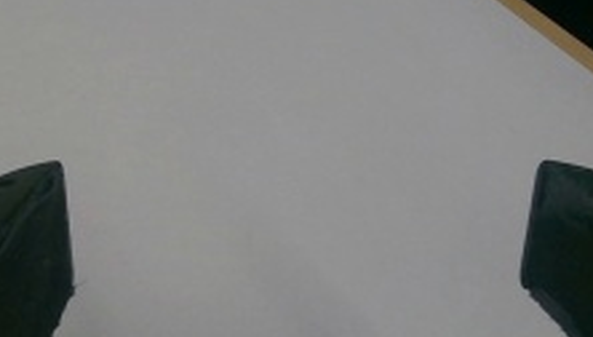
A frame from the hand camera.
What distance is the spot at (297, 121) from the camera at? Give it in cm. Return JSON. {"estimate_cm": 25}
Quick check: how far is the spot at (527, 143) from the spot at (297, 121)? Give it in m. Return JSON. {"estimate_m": 0.13}
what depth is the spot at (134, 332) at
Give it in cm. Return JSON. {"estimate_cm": 16}
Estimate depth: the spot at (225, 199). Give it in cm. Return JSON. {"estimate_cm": 20}
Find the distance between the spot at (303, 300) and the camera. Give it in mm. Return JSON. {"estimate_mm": 188}
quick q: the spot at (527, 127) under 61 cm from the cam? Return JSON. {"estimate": true}
